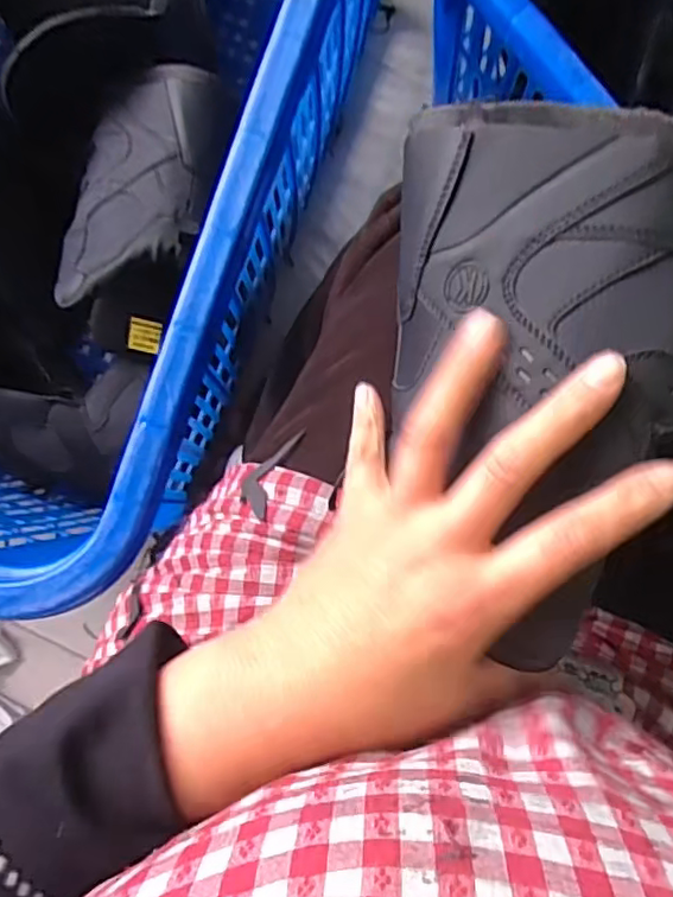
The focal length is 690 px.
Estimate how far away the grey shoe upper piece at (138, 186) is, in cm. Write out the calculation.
Endpoints: (153, 66), (88, 298)
Real span ≈ 20.4 cm
Apparent span = sqrt((153 - 88)^2 + (298 - 66)^2) = 241 px
Distance = focal length * real span / apparent span = 690 * 20.4 / 241 = 58.4 cm
